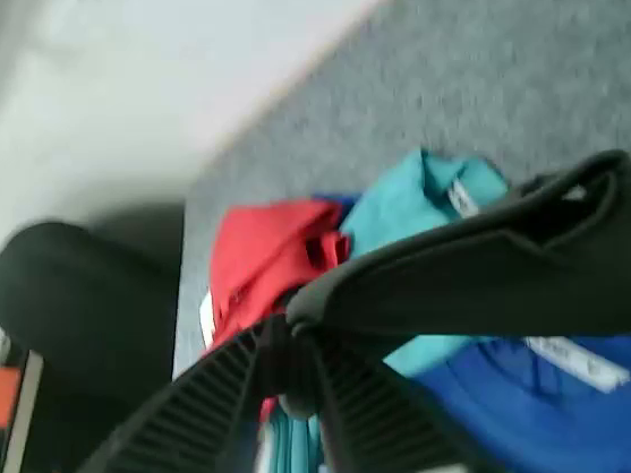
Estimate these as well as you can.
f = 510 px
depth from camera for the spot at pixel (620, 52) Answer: 24.8 cm.
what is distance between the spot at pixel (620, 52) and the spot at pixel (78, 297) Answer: 61.7 cm.
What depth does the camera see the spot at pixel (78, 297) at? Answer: 64.4 cm.
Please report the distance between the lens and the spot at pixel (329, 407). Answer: 9.9 cm.
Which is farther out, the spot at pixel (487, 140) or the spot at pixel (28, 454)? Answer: The spot at pixel (28, 454).
